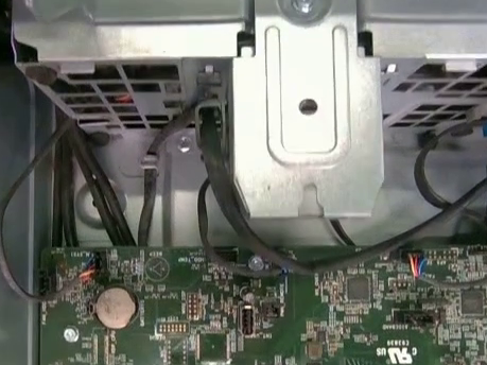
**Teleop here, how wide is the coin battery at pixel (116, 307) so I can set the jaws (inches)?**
0.8 inches.

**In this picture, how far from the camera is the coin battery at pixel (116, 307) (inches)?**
8.2 inches.

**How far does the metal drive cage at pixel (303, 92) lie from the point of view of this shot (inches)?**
5.3 inches.

